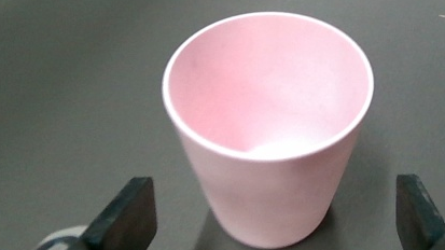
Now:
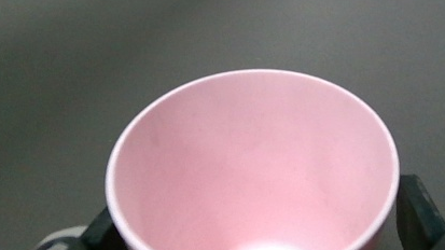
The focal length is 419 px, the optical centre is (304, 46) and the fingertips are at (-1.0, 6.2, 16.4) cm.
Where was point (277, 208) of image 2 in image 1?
[286, 120]
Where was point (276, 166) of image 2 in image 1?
[285, 88]
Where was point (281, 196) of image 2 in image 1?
[289, 112]
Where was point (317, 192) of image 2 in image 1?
[317, 109]
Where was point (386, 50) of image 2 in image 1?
out of view
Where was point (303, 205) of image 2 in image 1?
[306, 119]
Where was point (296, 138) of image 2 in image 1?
[302, 67]
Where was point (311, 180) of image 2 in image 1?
[313, 100]
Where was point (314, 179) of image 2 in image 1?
[315, 99]
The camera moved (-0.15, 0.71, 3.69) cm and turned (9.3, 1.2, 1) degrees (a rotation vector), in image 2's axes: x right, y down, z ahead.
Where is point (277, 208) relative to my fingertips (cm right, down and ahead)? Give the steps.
Same point in image 1: (286, 120)
Lens distortion: small
Without the rotation = (286, 120) rotated by (-9.3, -1.2, -1) degrees = (278, 193)
Disparity in y = 193 − 208 = -15 px
Pixels from centre = 193 − 46 = 147 px
Depth = (focal length × move down − pixels from centre × move ahead) / disparity = (419 × 0.71 − 147 × 3.69) / (-15) = (297.49 − 542.43) / (-15) = -244.94 / (-15) = 16.3 cm
Right of the camera = (x − centre x) × depth / focal length = (277 − 304) × 16.3 / 419 = -1.1 cm
Down from the camera = (y − centre y) × depth / focal length = (208 − 46) × 16.3 / 419 = 6.3 cm
Offset = (right, down, depth) − fingertips = (-1.1, 6.3, 16.3) − (-1.0, 6.2, 16.4) = (-0.1, 0.1, -0.1) cm
Is that point where the fingertips would close? yes
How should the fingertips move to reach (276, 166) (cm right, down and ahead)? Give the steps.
Same point in image 1: (285, 88)
Lens distortion: small
Without the rotation = (285, 88) rotated by (-9.3, -1.2, -1) degrees = (277, 159)
Disparity in y = 159 − 166 = -7 px, too small to triangulate
Depth by eye ≈ 15.3 cm
Right of the camera = (x − centre x) × depth / focal length = (276 − 304) × 15.3 / 419 = -1.0 cm
Down from the camera = (y − centre y) × depth / focal length = (166 − 46) × 15.3 / 419 = 4.4 cm
Offset = (right, down, depth) − fingertips = (-1.0, 4.4, 15.3) − (-1.0, 6.2, 16.4) = (0.0, -1.8, -1.1) cm
Is that point where the fingertips would close? no
